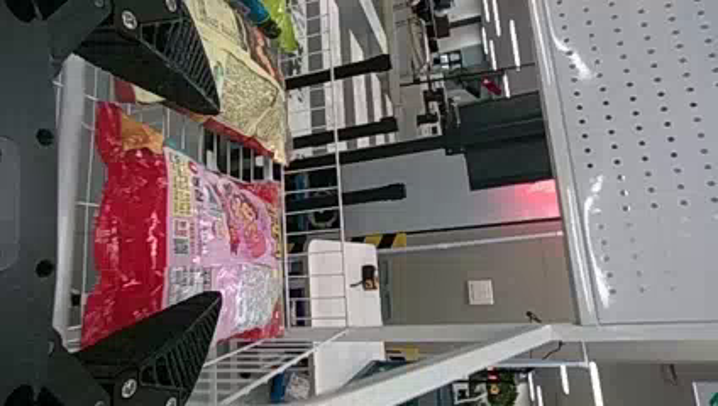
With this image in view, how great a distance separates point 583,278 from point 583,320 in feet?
0.137

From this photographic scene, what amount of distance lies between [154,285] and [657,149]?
46.6cm

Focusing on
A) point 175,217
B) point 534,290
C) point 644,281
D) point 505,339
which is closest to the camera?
point 175,217

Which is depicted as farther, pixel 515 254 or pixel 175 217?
pixel 515 254

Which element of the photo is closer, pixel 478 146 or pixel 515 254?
pixel 478 146

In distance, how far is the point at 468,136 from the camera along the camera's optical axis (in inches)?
50.76

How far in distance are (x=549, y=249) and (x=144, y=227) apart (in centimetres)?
191.6

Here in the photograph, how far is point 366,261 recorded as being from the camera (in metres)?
1.215

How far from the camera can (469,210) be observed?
6.420 feet

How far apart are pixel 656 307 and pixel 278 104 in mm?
436

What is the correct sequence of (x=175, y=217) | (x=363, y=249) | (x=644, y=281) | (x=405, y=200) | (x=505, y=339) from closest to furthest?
(x=175, y=217)
(x=505, y=339)
(x=644, y=281)
(x=363, y=249)
(x=405, y=200)

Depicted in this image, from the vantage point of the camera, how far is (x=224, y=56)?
0.317 metres

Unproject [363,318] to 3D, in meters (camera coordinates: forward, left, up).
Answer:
(1.123, 0.004, -0.360)

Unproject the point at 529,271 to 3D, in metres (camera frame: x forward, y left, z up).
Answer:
(1.829, -0.822, -0.351)

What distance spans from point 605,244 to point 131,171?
1.396 feet

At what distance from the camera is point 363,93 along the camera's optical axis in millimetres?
4483

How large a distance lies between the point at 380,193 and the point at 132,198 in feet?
4.625

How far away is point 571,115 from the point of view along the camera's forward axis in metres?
0.398

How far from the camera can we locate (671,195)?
0.361 metres

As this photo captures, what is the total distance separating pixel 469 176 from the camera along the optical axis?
1.379 meters

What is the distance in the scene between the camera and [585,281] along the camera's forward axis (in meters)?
0.371

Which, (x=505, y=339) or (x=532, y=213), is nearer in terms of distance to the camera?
(x=505, y=339)

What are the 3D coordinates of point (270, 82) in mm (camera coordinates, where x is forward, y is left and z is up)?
(388, 100, 127)
